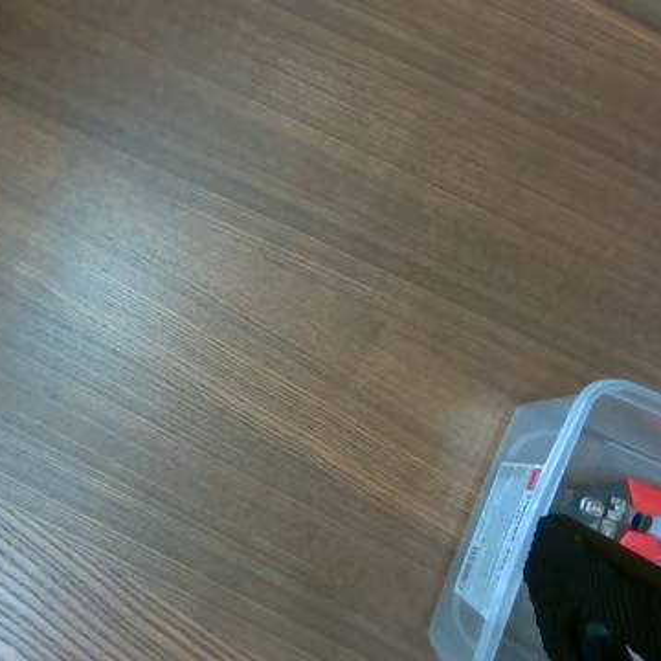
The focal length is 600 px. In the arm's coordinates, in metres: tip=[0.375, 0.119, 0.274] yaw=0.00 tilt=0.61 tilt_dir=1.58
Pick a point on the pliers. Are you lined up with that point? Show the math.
Pliers: at (616, 507)
Going straight down, the gripper lands at: (253, 453)
Offset right in the picture ≈ 0.219 m
Offset up in the picture ≈ -0.030 m
Picture right, in the arm's axes = (cos(yaw), sin(yaw)) = (cos(0.00), sin(0.00)) = (1.000, 0.000)
Picture up, in the arm's axes = (-sin(yaw), cos(yaw)) = (0.000, 1.000)
Move = offset right × picture right + offset up × picture up = 0.219 × (1.000, 0.000) + (-0.030) × (0.000, 1.000) = (0.219, -0.030) m
Target = tip + move = (0.375, 0.119) + (0.219, -0.030) = (0.594, 0.089) m
Distance to move = √(0.219² + (-0.030)²) = 0.221 m
Lined up (within 0.02 m)? 0.221 ≥ 0.02, so no
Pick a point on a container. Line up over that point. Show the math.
Container: at (608, 434)
Going straight down, the gripper lands at: (253, 453)
Offset right in the picture ≈ 0.225 m
Offset up in the picture ≈ 0.014 m
Picture right, in the arm's axes = (cos(yaw), sin(yaw)) = (cos(0.00), sin(0.00)) = (1.000, 0.000)
Picture up, in the arm's axes = (-sin(yaw), cos(yaw)) = (0.000, 1.000)
Move = offset right × picture right + offset up × picture up = 0.225 × (1.000, 0.000) + 0.014 × (0.000, 1.000) = (0.225, 0.014) m
Target = tip + move = (0.375, 0.119) + (0.225, 0.014) = (0.600, 0.133) m
Distance to move = √(0.225² + 0.014²) = 0.225 m
Lined up before moving (within 0.02 m)? 0.225 ≥ 0.02, so no
